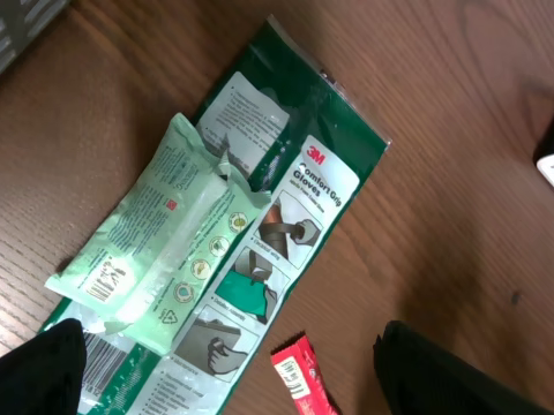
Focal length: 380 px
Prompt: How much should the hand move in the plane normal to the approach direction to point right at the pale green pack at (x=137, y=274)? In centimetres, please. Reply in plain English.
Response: In the gripper's own frame, pointing the fingers straight at the pale green pack at (x=137, y=274) calls for a shift of 5.2 centimeters left and 5.8 centimeters down.

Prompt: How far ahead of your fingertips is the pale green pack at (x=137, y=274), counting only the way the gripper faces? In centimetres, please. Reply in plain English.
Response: The along-axis distance from the fingertips to the pale green pack at (x=137, y=274) works out to 10.7 centimeters.

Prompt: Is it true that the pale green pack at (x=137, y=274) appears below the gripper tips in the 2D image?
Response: No.

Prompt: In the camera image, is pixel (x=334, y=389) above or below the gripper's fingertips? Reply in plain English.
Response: In the camera image, pixel (x=334, y=389) is below the gripper's fingertips.

